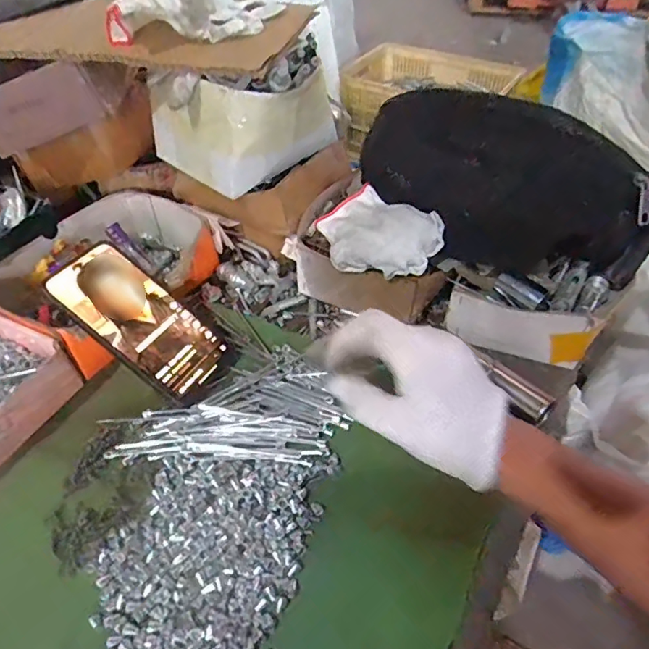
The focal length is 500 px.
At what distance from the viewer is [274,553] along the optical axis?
34.5 centimetres

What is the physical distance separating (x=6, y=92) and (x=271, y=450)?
1.297 ft

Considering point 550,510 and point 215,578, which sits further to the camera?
point 215,578

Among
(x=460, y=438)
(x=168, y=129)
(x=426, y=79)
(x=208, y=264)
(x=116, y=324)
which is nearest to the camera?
(x=460, y=438)

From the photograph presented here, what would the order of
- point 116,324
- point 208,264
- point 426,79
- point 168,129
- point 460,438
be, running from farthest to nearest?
point 426,79 → point 208,264 → point 168,129 → point 116,324 → point 460,438

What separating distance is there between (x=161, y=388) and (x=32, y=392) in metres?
0.100

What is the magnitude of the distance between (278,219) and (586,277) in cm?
29.8

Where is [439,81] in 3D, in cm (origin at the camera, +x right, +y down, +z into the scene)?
(35.7, -75.6, 157.1)

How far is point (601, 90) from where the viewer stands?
0.654 metres

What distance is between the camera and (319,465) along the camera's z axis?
1.276 feet

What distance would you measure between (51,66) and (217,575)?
436mm

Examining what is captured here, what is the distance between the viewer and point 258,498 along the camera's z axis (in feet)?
1.219

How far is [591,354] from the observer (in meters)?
0.836

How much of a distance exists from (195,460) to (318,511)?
0.342 ft

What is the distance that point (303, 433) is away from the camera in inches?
16.04

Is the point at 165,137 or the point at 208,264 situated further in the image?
the point at 208,264

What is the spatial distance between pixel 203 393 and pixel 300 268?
15.1 centimetres

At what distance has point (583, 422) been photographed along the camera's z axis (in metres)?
0.555

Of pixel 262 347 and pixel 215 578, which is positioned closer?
pixel 215 578

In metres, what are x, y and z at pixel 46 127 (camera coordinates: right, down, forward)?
(-0.267, -0.190, 0.486)

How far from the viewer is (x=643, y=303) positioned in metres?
0.666

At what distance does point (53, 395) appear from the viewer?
0.424 m

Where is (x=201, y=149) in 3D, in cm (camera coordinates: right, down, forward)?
(-11.3, -16.0, 46.1)
